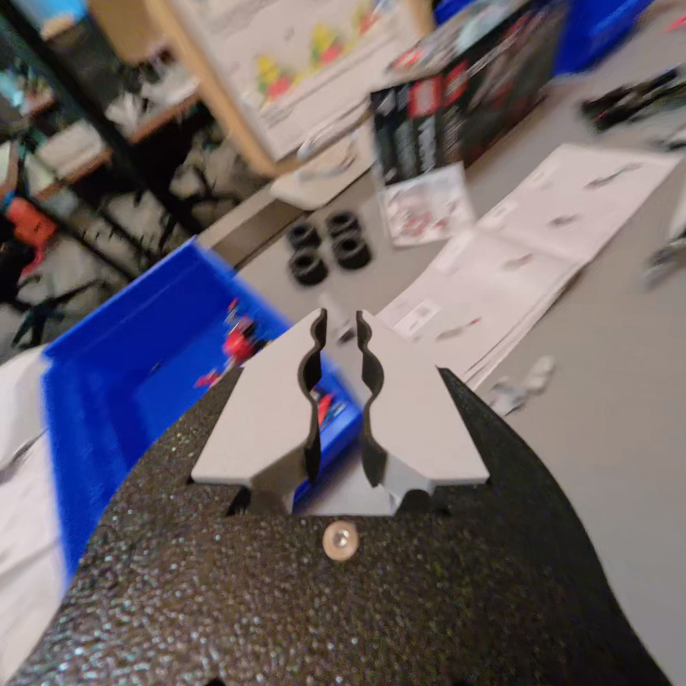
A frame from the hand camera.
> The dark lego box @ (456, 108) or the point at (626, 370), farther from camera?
the dark lego box @ (456, 108)
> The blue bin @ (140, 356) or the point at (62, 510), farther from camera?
the blue bin @ (140, 356)
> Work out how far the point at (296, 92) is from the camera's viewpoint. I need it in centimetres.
37.4 cm
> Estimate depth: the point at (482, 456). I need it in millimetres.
69 mm
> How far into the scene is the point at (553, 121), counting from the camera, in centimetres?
43.1 cm
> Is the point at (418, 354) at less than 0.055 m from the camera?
nope
